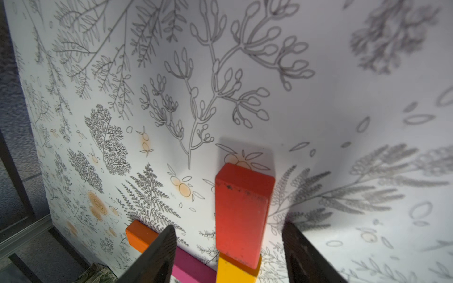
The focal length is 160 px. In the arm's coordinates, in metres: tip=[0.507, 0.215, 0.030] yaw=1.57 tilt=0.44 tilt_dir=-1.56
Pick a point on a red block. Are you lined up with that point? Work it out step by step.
Red block: at (242, 213)
Where the gripper would land: (229, 232)
Error right in the image ≈ 0.008 m
Error up in the image ≈ 0.019 m
Image right, in the arm's axes = (cos(yaw), sin(yaw)) = (cos(1.57), sin(1.57)) = (0.001, 1.000)
Image up, in the arm's axes = (-sin(yaw), cos(yaw)) = (-1.000, 0.001)
Move = error right × image right + error up × image up = 0.008 × (0.001, 1.000) + 0.019 × (-1.000, 0.001) = (-0.019, 0.008) m
New position = tip + move = (0.507, 0.215) + (-0.019, 0.008) = (0.488, 0.223) m
Distance to move = √((-0.019)² + 0.008²) = 0.021 m
Lined up (within 0.02 m)? 0.021 ≥ 0.02, so no
